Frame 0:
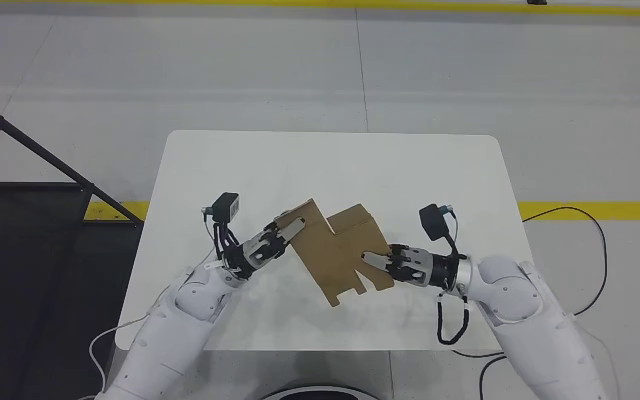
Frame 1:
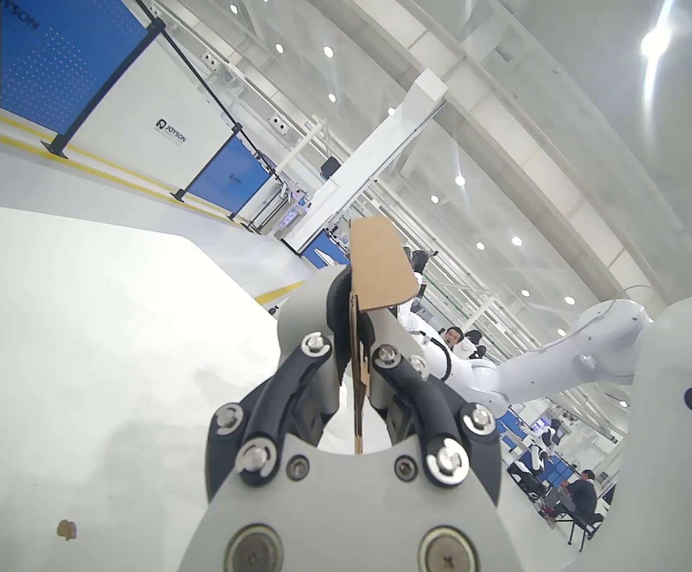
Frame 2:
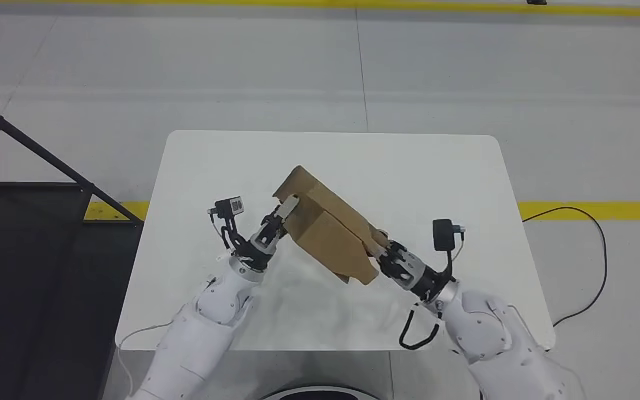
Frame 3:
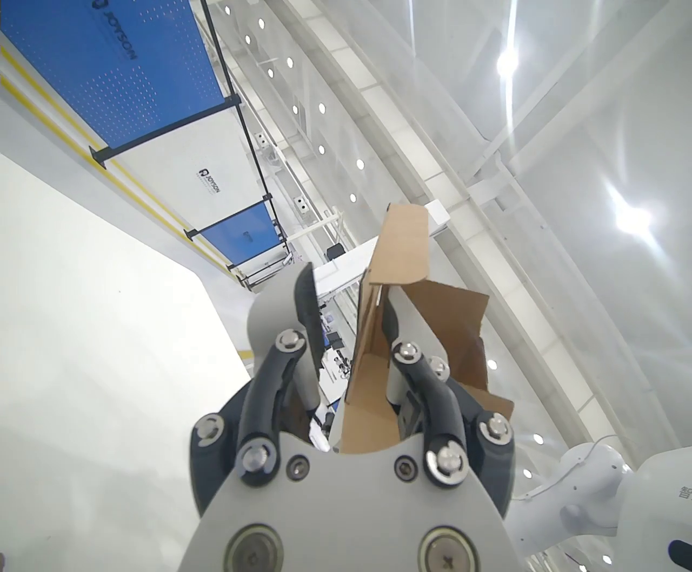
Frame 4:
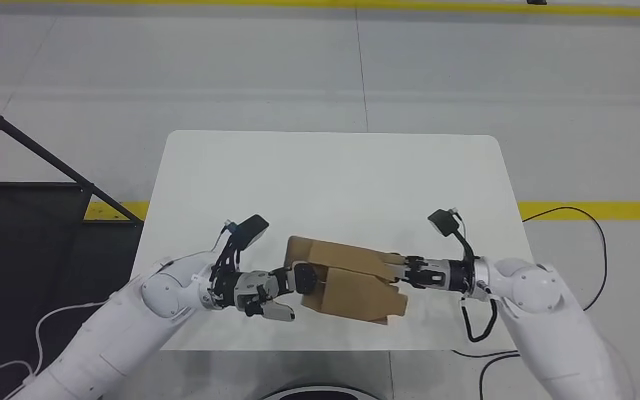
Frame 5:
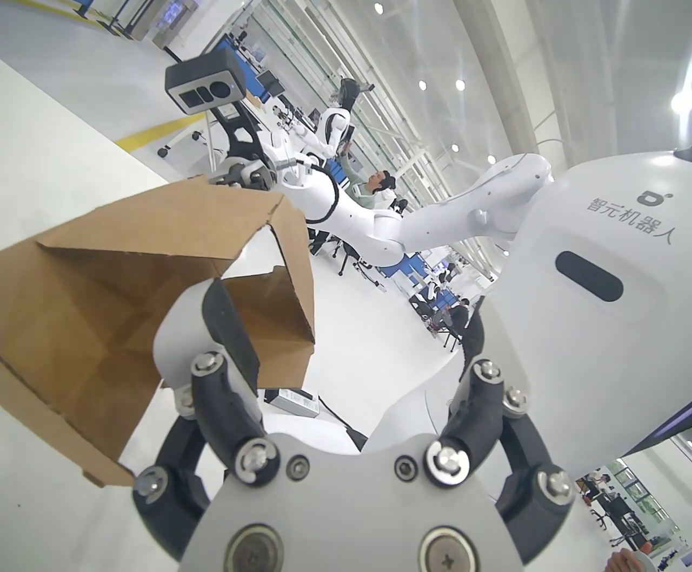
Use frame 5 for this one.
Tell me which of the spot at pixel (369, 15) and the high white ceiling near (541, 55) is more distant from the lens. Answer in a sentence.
Seen from the camera, of the spot at pixel (369, 15) and the high white ceiling near (541, 55) the further one is the spot at pixel (369, 15).
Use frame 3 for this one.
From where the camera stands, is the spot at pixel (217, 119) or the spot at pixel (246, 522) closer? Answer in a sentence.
Looking at the spot at pixel (217, 119) and the spot at pixel (246, 522), what sits nearer the lens is the spot at pixel (246, 522).
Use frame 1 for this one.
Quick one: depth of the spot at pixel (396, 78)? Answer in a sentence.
Seen from the camera, the spot at pixel (396, 78) lies at a depth of 4.10 m.
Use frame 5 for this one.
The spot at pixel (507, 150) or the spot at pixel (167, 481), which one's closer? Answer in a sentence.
The spot at pixel (167, 481) and the spot at pixel (507, 150) differ in depth, and the closer of them is the spot at pixel (167, 481).
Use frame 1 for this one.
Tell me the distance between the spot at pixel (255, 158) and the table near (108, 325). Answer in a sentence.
The spot at pixel (255, 158) and the table near (108, 325) sit about 3.93 m from each other.
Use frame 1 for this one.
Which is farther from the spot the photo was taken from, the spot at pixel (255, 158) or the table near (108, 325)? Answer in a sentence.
Of the spot at pixel (255, 158) and the table near (108, 325), the camera is farther from the spot at pixel (255, 158).
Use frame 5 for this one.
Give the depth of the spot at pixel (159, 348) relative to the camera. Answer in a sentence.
The estimated depth of the spot at pixel (159, 348) from the camera is 0.08 m.
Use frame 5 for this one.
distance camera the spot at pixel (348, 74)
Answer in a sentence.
The spot at pixel (348, 74) lies at roughly 4.96 m from the camera.
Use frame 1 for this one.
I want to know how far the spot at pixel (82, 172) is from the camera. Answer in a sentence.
The spot at pixel (82, 172) sits 1.74 m from the camera.
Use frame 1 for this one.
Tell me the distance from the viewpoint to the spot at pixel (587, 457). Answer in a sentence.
The spot at pixel (587, 457) sits 4.79 m from the camera.
